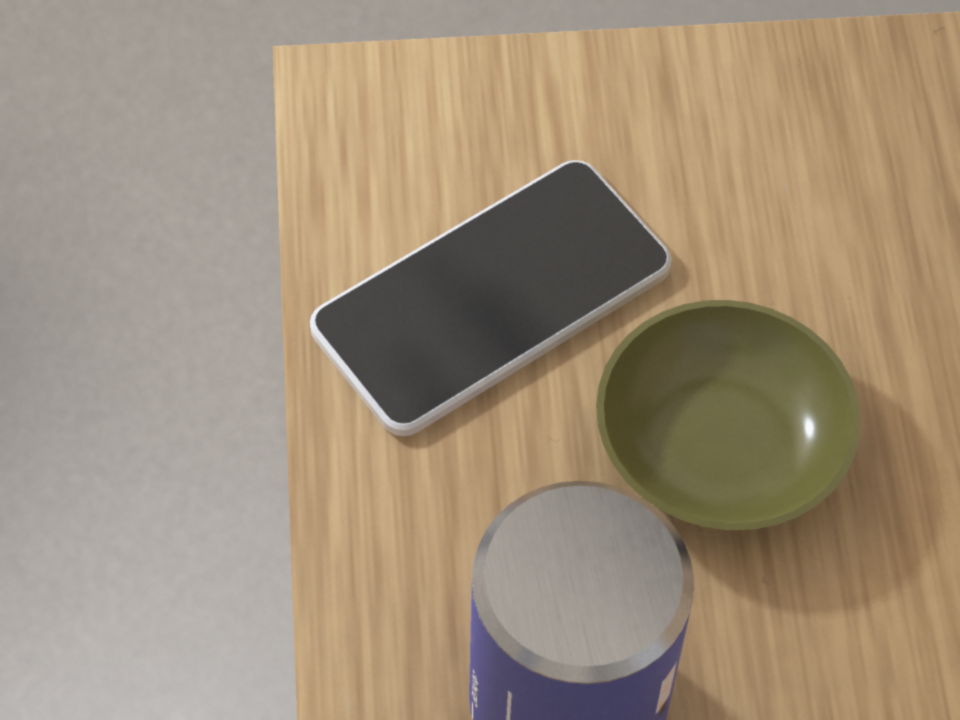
Q1. The bowl @ column 728, row 415 vs the can @ column 578, row 607, which is nearer the lens?
A1. The can

Q2. Which of the spot at column 113, row 86 and the spot at column 791, row 625 is the camera farther from?
A2. The spot at column 113, row 86

Q3. What depth does the camera see the phone @ column 489, row 297 at?
A3. Approx. 0.929m

Q4. Which is farther away in this picture, the spot at column 464, row 255 or the spot at column 581, row 504?
A4. The spot at column 464, row 255

Q5. Let me know the depth of the spot at column 602, row 297.
A5. Approx. 0.929m

Q6. Find the distance between the spot at column 602, row 297 and the bowl @ column 728, row 415.
A6. Approx. 0.072m

Q7. Estimate how far from the lens the spot at column 625, row 159 is.
A7. Approx. 0.975m

